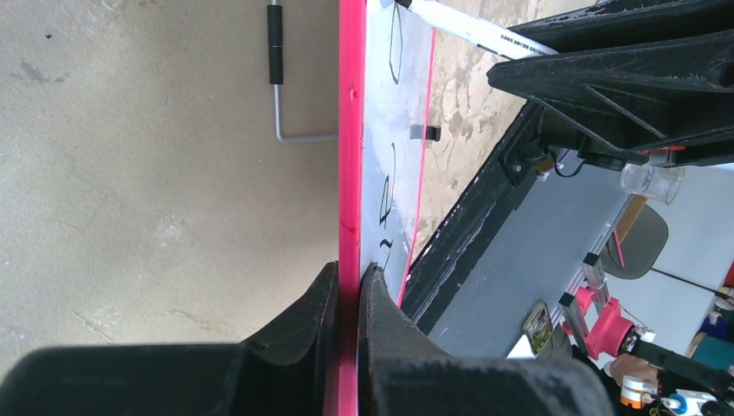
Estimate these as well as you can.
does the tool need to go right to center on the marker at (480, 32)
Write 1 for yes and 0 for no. 1
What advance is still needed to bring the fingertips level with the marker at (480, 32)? 2.7in from the fingertips.
